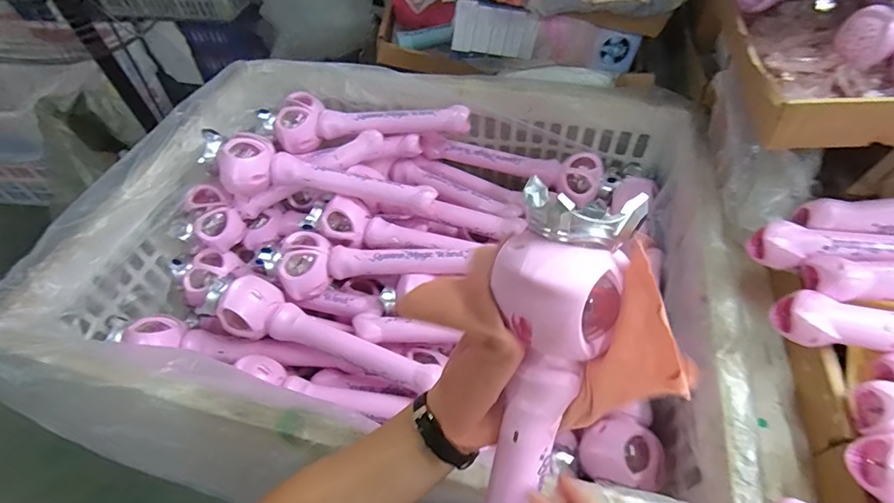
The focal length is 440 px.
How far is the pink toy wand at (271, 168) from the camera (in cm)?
72.1
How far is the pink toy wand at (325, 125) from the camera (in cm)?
79.4
